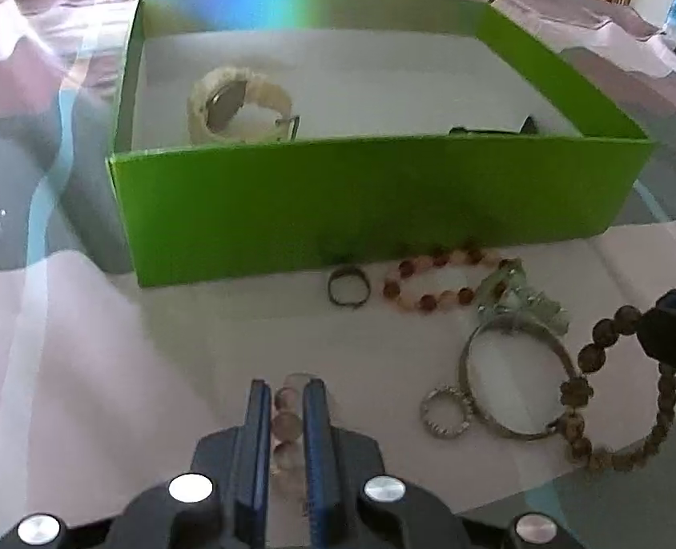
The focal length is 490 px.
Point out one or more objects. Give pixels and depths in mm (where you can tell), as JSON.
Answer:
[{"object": "open green cardboard box", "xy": [364, 198], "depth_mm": 203}, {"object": "brown wooden bead bracelet", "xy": [616, 394]}]

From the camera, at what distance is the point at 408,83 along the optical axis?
367 mm

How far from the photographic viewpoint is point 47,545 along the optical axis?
5.4 cm

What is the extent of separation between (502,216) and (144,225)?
0.169 meters

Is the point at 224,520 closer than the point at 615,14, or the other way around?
the point at 224,520

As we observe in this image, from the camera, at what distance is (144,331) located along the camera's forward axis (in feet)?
0.642

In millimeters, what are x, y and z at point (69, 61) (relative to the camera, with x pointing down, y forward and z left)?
(-187, 353, 229)

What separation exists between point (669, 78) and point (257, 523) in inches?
29.58

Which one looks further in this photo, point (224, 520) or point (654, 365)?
point (654, 365)

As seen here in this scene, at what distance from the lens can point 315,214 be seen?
8.00 inches

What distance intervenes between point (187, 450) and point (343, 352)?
76mm

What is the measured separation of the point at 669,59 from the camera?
1.953 feet

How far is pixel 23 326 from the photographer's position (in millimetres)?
187

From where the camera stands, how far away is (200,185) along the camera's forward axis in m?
0.174

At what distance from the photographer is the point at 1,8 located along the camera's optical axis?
0.416 m

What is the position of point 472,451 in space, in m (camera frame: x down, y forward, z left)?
(0.070, 0.183, -0.055)

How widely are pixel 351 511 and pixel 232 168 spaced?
13.1 cm

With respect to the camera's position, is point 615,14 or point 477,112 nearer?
point 477,112
